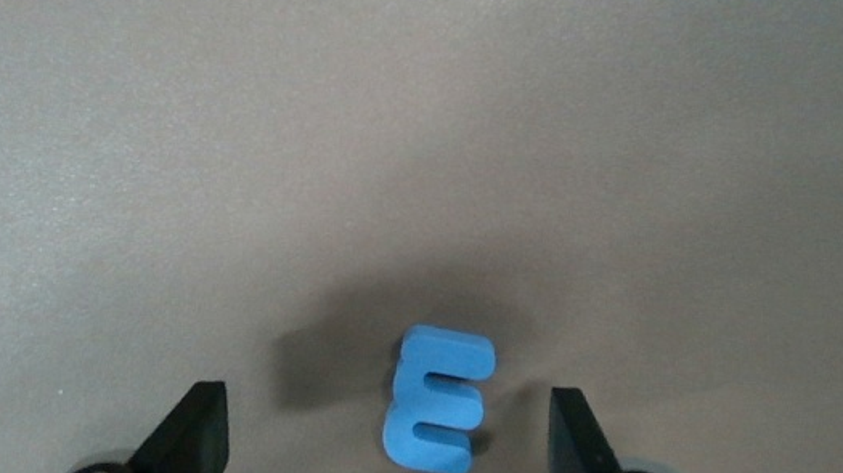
I'm curious how wide the blue letter is. Answer: Probably around 2.4cm.
I want to know how far the blue letter is from the camera. Answer: That's 15.5cm.
How much does the blue letter measure along its longest side? Answer: About 3.7cm.
